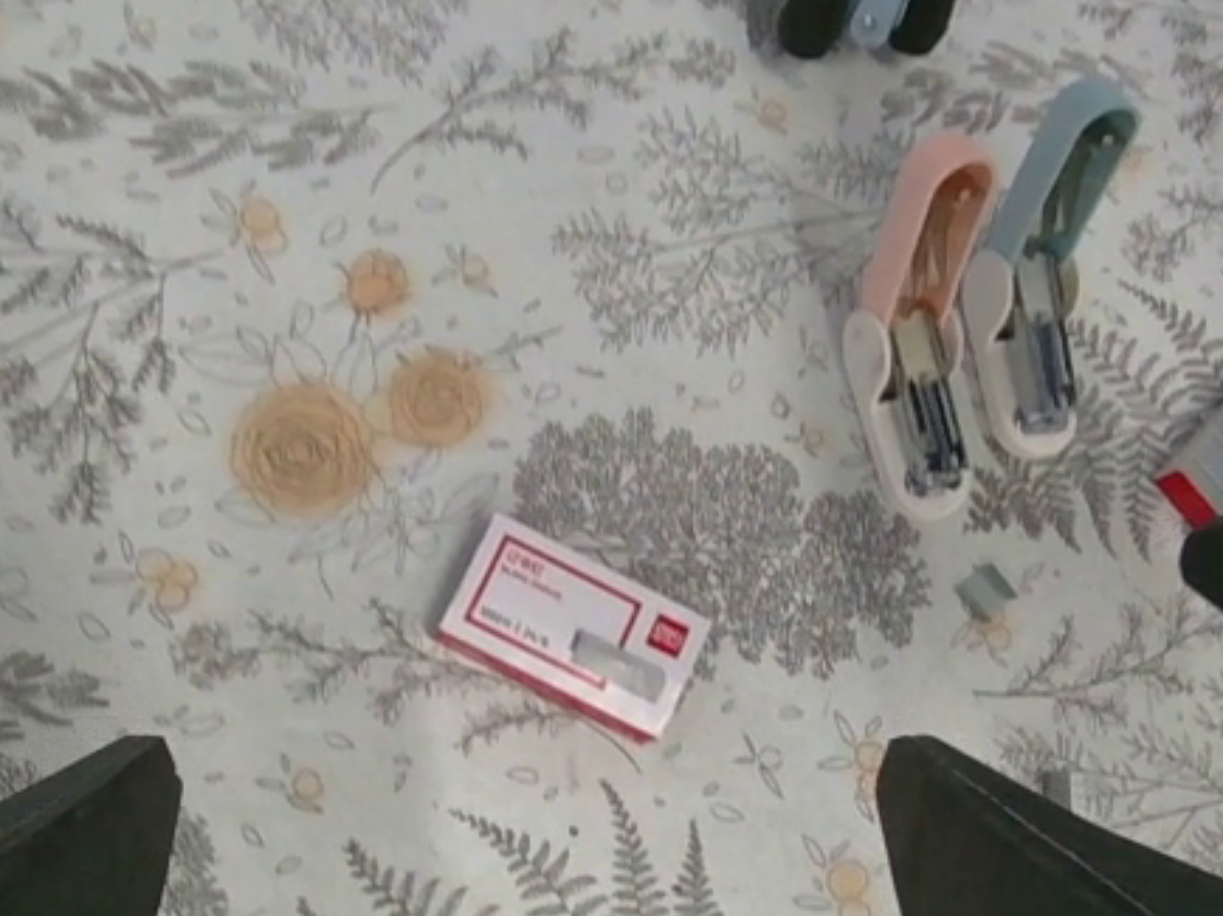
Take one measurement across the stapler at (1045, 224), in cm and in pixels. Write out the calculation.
True size ≈ 10.6 cm
Edge pixels: (1000, 445), (1075, 83)
Size in pixels = √((1075 − 1000)² + (445 − 83)²) = 370 px
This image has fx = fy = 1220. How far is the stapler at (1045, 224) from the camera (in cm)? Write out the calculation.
Distance from the camera = focal length × true size / size in pixels = 1220 × 10.6 / 370 = 35.0 cm
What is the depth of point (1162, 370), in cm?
40.6
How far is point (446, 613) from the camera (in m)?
0.327
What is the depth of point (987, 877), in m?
0.114
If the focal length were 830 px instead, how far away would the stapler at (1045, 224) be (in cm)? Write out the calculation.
Distance from the camera = focal length × true size / size in pixels = 830 × 10.6 / 370 = 23.8 cm
